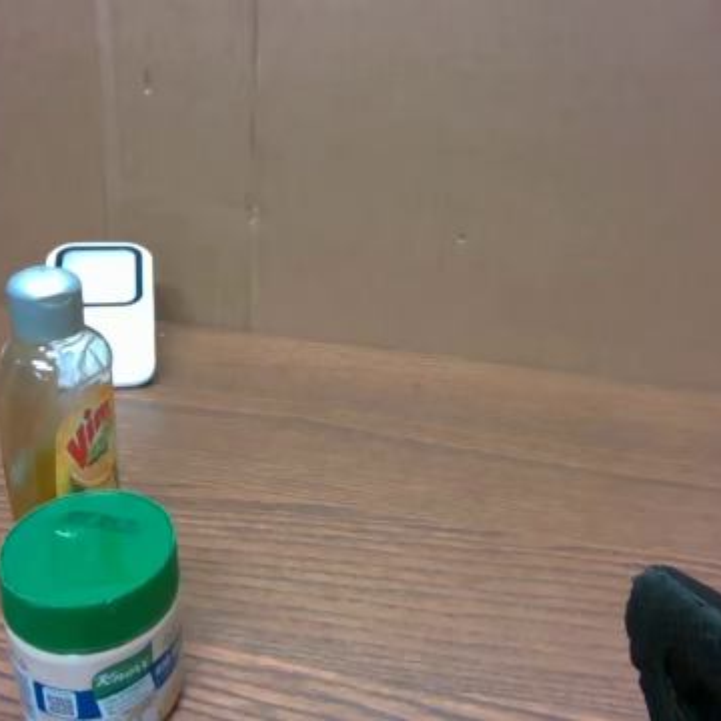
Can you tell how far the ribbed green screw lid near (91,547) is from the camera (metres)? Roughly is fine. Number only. 0.25
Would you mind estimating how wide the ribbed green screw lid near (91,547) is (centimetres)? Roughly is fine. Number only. 6
